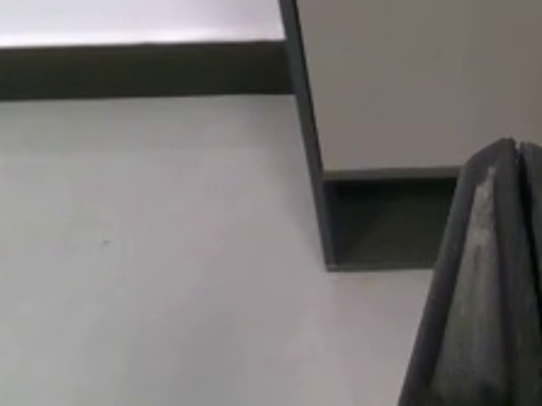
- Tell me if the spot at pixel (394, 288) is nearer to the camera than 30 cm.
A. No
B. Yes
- A.
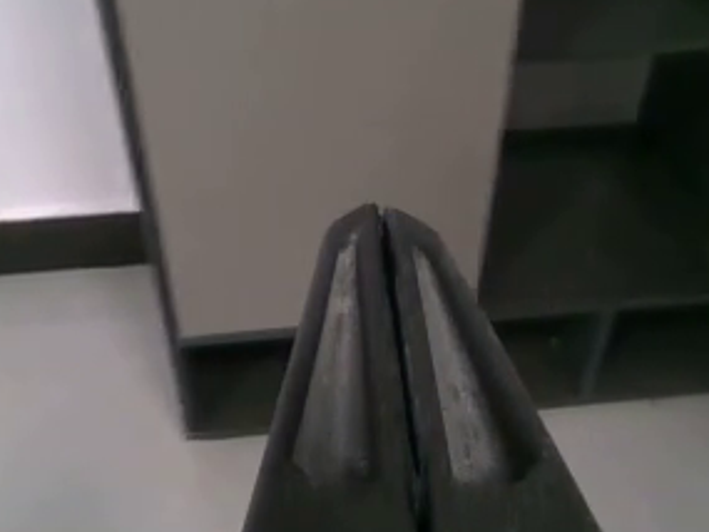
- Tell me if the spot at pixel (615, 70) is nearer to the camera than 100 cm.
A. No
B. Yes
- B.
